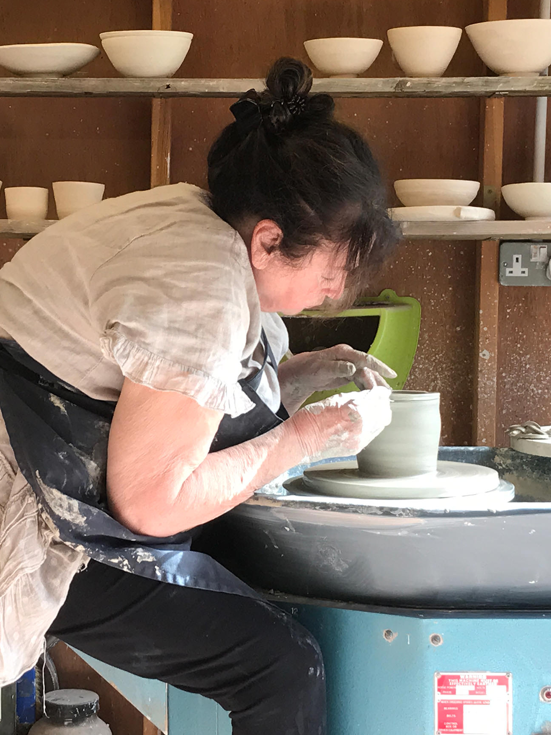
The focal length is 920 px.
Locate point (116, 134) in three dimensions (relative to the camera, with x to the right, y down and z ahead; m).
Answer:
(-0.41, -0.60, 2.39)

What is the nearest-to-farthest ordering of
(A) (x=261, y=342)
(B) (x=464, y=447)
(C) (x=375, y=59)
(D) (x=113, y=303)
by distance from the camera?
(D) (x=113, y=303), (A) (x=261, y=342), (B) (x=464, y=447), (C) (x=375, y=59)

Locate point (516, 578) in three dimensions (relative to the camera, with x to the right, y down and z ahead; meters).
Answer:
(0.29, 0.25, 1.10)

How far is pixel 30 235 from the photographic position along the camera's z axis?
2.20 m

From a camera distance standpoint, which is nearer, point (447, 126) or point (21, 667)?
point (21, 667)

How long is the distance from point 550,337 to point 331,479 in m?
1.20

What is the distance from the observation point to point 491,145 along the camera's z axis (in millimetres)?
2261

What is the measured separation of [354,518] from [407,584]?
117mm

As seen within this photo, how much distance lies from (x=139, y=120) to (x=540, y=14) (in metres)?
1.03

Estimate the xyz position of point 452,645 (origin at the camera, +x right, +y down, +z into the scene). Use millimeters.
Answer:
(214, 336, 1106)

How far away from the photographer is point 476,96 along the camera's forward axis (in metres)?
2.22

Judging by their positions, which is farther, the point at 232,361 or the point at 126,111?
the point at 126,111

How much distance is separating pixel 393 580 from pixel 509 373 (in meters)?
1.38

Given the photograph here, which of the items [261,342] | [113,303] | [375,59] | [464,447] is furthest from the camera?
[375,59]

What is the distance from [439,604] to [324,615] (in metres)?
0.15

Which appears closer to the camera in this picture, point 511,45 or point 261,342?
point 261,342

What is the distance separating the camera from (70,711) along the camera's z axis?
222 cm

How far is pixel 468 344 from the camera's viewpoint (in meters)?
2.39

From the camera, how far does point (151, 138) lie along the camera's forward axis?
2318mm

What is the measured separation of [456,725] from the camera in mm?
1112

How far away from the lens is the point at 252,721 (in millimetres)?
1154

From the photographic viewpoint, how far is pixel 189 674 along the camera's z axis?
1.18m

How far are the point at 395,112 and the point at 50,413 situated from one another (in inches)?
60.7
